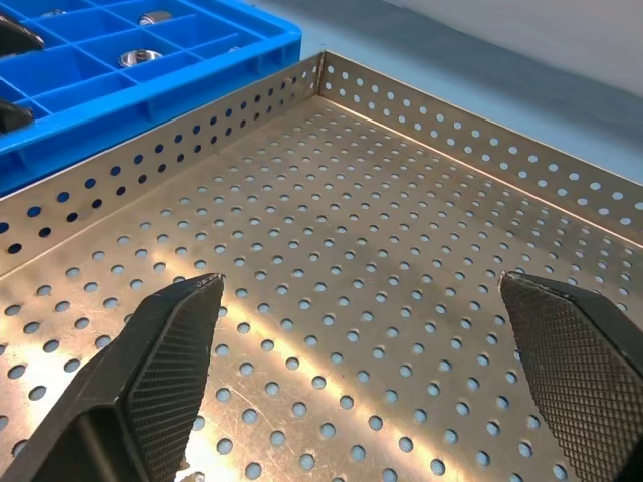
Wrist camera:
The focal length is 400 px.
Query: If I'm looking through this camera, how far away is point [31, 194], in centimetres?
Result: 20.6 centimetres
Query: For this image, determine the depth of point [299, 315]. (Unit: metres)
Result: 0.221 metres
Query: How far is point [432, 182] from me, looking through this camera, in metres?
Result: 0.323 metres
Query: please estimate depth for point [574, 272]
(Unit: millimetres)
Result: 276 millimetres
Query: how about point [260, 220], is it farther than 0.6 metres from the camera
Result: no
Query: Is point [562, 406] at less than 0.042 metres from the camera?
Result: no
